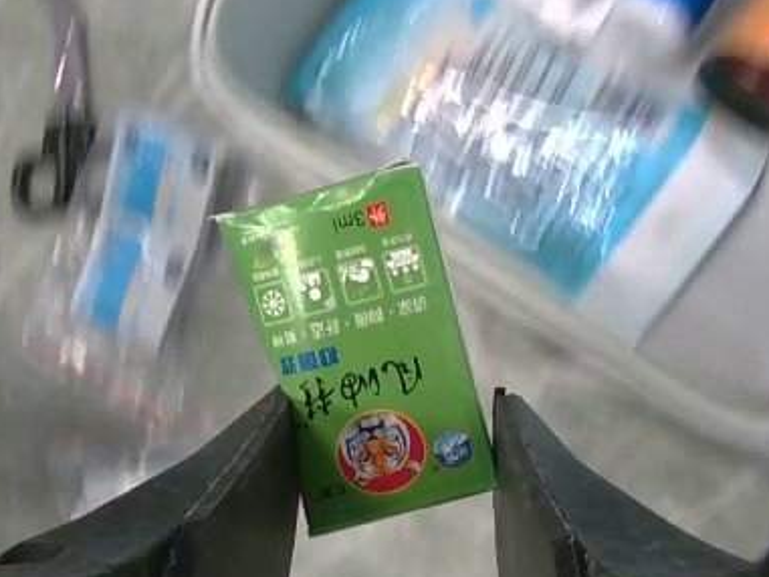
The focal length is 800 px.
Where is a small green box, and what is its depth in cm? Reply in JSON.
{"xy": [368, 343], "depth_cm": 13.2}
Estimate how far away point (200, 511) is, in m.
0.088
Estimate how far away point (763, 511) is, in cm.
29.3
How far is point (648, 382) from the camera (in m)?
0.231
